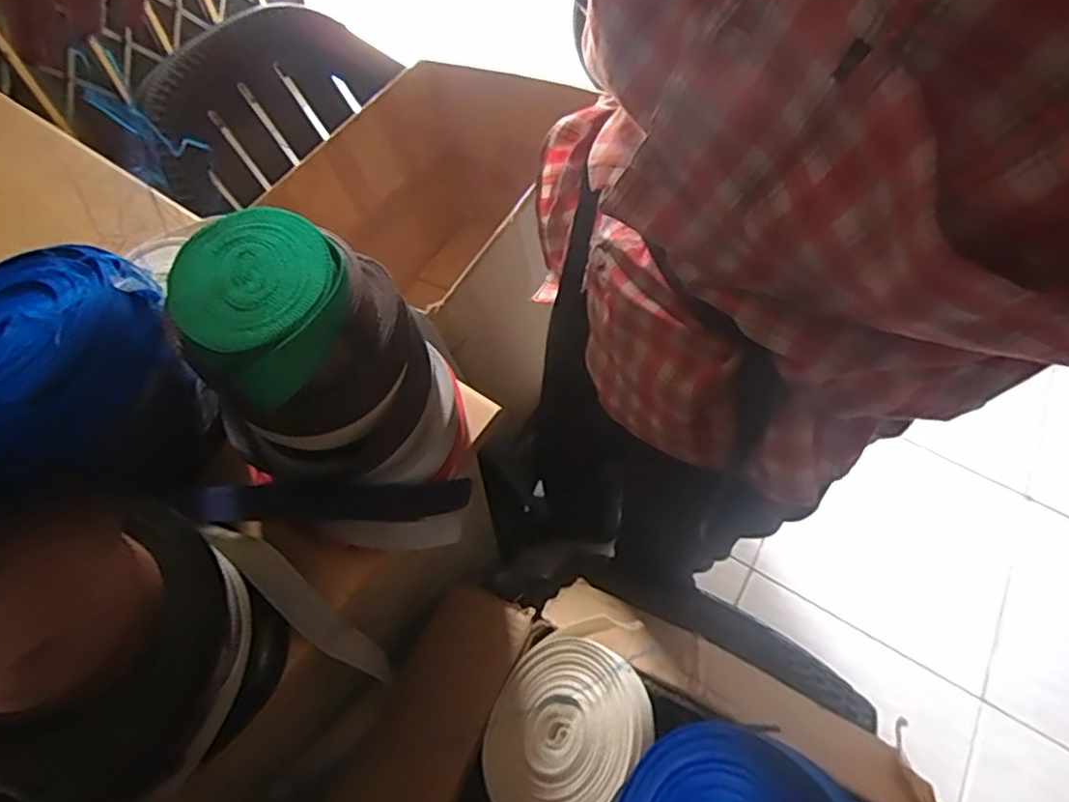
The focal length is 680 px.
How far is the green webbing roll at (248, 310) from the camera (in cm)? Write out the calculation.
Endpoints: (260, 206), (260, 412)
True size ≈ 11.5 cm
Apparent size = 412 − 206 = 206 px
Depth = focal length × true size ÷ apparent size = 680 × 11.5 ÷ 206 = 38.0 cm
